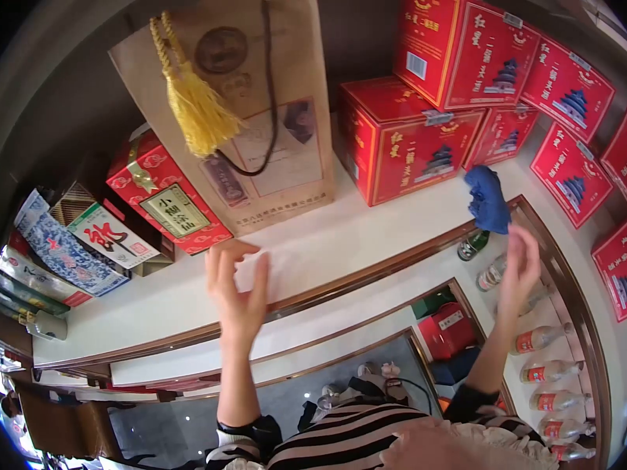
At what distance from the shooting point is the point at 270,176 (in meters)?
0.270

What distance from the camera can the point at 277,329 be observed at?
0.733 metres

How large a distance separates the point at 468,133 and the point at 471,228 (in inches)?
5.69

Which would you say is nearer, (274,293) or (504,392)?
(274,293)

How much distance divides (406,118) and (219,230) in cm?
27.8

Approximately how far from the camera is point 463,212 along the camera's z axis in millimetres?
324

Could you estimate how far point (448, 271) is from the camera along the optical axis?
671 mm

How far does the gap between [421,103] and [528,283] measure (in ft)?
0.871

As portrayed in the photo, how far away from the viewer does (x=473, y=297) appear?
24.60 inches

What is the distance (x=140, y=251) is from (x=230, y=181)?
0.592 feet

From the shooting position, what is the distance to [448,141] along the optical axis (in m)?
0.273

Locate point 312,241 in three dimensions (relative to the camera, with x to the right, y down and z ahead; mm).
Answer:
(-1, 9, 331)

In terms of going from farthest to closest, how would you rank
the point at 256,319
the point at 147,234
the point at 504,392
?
1. the point at 504,392
2. the point at 147,234
3. the point at 256,319

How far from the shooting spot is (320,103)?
0.682 feet

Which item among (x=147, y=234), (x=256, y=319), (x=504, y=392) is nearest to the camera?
(x=256, y=319)

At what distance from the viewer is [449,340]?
82.9 cm

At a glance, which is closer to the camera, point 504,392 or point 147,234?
point 147,234

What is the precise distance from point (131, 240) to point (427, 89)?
422 millimetres

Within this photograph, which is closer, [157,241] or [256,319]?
[256,319]

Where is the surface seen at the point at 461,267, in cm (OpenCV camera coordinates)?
(47.8, 10.3, 66.7)

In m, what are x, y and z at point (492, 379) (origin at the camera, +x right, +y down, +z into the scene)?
(0.268, 0.219, 0.237)

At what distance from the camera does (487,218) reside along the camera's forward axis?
0.958 feet

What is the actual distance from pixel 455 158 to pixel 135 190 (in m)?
0.432
